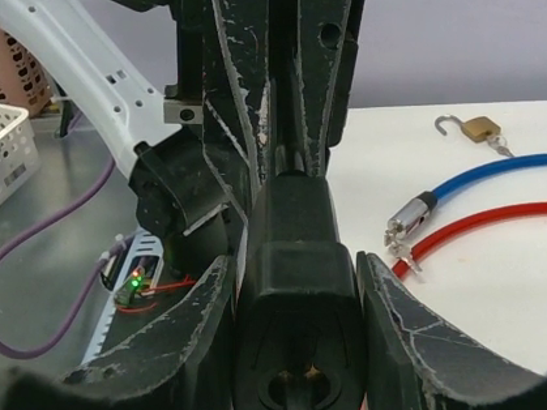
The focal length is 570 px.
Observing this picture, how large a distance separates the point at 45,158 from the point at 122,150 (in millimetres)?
334

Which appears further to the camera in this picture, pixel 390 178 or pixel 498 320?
pixel 390 178

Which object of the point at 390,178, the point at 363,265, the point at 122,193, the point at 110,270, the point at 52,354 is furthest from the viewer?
the point at 122,193

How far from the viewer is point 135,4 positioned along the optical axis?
0.324 metres

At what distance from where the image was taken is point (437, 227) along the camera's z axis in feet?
1.857

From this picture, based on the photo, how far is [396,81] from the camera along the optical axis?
30.14 inches

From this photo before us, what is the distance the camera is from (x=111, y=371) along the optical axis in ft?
0.249

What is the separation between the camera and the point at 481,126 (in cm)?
67.2

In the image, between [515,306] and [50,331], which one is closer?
[515,306]

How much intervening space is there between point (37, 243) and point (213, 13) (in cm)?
50.5

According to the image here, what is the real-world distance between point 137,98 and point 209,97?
0.907 feet

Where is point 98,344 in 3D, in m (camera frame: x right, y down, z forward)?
(-0.155, 0.124, 0.512)

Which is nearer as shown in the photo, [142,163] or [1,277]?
[142,163]

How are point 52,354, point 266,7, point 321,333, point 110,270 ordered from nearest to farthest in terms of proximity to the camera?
point 321,333 → point 266,7 → point 52,354 → point 110,270

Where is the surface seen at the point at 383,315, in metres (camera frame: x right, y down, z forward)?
(0.020, 0.020, 0.102)

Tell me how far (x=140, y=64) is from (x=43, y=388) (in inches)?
31.42

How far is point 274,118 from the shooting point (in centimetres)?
18.0

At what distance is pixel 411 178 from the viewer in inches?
24.87

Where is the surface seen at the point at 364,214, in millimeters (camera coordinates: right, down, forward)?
(98, 10, 595)

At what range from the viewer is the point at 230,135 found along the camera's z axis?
214 millimetres

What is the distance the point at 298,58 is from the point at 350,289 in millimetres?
104

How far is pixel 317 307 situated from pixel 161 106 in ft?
1.328

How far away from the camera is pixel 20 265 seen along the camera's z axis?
60.9 centimetres
